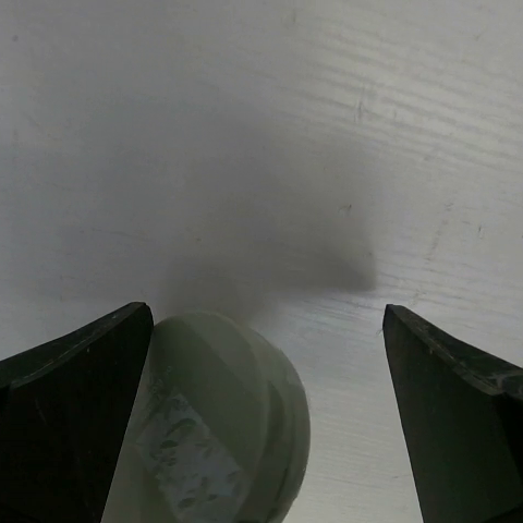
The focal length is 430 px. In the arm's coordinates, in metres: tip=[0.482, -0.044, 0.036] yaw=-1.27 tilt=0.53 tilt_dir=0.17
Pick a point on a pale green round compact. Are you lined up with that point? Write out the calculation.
Pale green round compact: pixel (215, 449)
Where the gripper would land: (265, 313)
Error right in the picture ≈ -0.016 m
Error up in the picture ≈ -0.022 m
Picture right, in the arm's axes = (cos(yaw), sin(yaw)) = (cos(-1.27), sin(-1.27)) = (0.296, -0.955)
Picture up, in the arm's axes = (-sin(yaw), cos(yaw)) = (0.955, 0.296)
Move = error right × picture right + error up × picture up = -0.016 × (0.296, -0.955) + (-0.022) × (0.955, 0.296) = (-0.026, 0.009) m
Target = tip + move = (0.482, -0.044) + (-0.026, 0.009) = (0.456, -0.035) m
Length of the move = √((-0.026)² + 0.009²) = 0.028 m
Lined up (within 0.02 m)? 0.028 ≥ 0.02, so no
